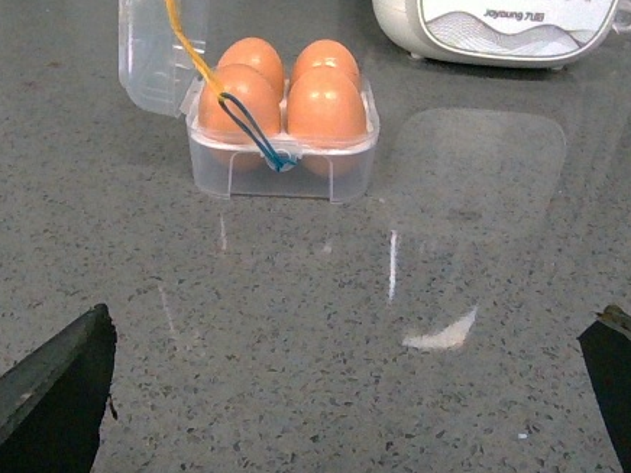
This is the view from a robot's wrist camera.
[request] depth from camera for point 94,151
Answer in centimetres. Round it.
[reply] 33 centimetres.
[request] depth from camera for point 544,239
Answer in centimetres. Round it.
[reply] 29 centimetres.
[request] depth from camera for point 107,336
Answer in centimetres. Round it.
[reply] 10 centimetres.
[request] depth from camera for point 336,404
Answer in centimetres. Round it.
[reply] 20 centimetres.
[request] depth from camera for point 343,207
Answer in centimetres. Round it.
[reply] 30 centimetres.
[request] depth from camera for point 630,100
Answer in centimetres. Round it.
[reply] 46 centimetres.
